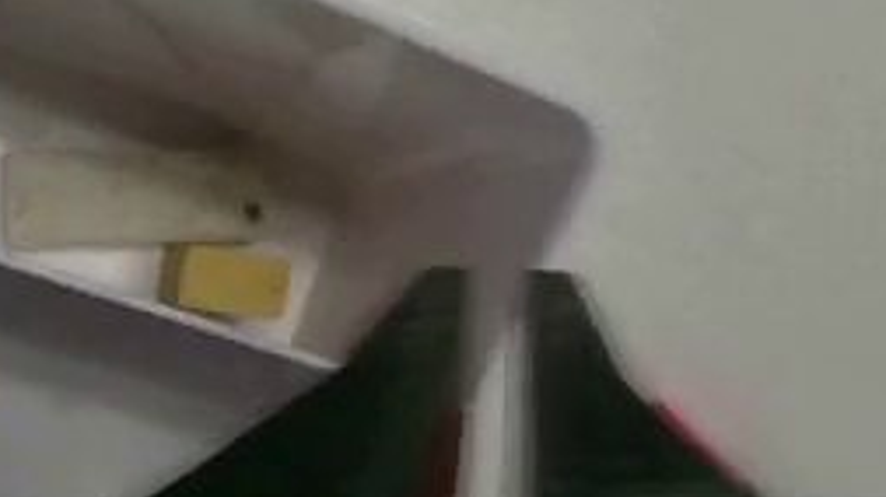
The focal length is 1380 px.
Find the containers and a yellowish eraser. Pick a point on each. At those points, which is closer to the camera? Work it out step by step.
Containers: at (502, 148), depth ≈ 22.8 cm
Yellowish eraser: at (229, 285), depth ≈ 30.6 cm
Comparison: 22.8 < 30.6
Closer: containers
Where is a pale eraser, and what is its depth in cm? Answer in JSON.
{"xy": [131, 201], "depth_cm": 30.5}
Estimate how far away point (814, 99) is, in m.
0.382
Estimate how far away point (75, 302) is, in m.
0.302
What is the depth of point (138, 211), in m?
0.305
